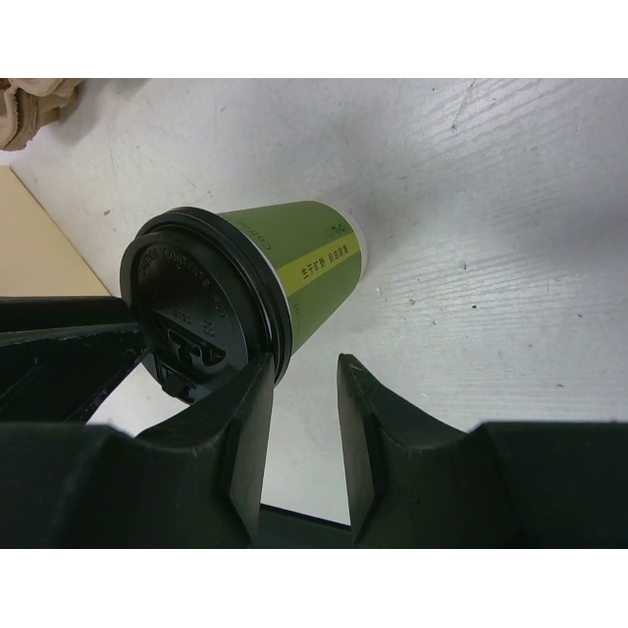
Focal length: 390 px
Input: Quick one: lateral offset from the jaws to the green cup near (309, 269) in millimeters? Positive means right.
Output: +2
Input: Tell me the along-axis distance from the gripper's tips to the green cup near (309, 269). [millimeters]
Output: 40
